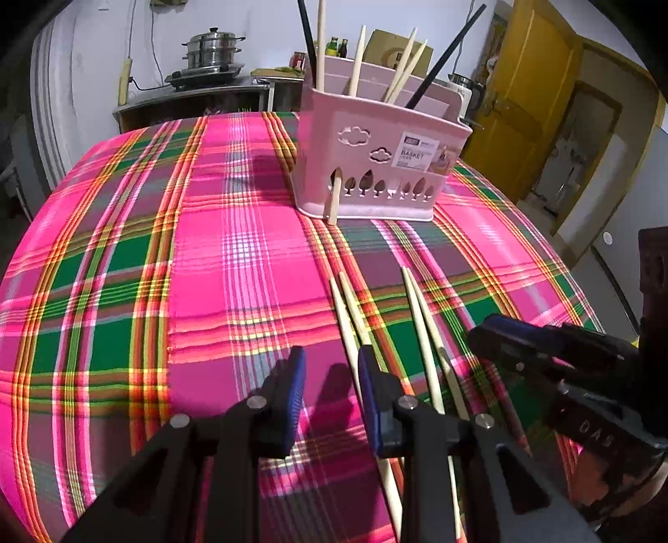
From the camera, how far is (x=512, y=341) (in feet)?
0.370

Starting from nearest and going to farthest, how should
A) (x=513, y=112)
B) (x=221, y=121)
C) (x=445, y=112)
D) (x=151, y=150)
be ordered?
(x=445, y=112) < (x=151, y=150) < (x=221, y=121) < (x=513, y=112)

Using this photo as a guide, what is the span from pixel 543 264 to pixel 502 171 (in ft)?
5.375

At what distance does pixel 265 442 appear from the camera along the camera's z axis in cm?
6.6

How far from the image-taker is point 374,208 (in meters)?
0.229

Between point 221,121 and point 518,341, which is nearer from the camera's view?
point 518,341

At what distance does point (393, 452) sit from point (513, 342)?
97 millimetres

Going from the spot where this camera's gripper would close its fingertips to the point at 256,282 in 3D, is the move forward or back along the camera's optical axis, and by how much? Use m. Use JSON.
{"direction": "forward", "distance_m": 0.034}

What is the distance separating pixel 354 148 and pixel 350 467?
0.210m

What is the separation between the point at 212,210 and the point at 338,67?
18.5cm

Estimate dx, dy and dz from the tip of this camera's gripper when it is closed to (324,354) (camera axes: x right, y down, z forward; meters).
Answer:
(-0.003, 0.004, 0.012)

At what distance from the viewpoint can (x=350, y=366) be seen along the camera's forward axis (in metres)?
0.142

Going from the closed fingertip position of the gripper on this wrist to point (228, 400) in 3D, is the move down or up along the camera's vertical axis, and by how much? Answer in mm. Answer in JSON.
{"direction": "down", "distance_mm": 24}

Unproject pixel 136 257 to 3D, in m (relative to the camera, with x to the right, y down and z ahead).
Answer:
(-0.150, -0.022, 0.157)

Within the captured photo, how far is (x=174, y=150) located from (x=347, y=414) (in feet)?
1.241

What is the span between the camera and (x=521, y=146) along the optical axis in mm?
1209

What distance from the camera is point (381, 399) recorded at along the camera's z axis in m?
0.081

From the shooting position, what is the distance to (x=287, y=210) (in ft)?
0.717

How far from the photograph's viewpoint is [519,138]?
1.149 metres

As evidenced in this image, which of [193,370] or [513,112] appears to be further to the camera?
[513,112]

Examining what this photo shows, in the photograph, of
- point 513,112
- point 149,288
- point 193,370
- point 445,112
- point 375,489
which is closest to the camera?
point 375,489

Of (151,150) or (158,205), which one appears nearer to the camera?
(158,205)

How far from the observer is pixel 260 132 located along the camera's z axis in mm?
342

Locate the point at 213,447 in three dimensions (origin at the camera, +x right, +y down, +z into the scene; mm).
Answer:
(-38, 52, 64)

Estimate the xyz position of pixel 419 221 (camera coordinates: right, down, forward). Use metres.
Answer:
(0.092, -0.067, 0.248)

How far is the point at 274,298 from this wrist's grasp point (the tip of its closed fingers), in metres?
0.054

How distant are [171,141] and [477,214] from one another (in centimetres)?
46.4
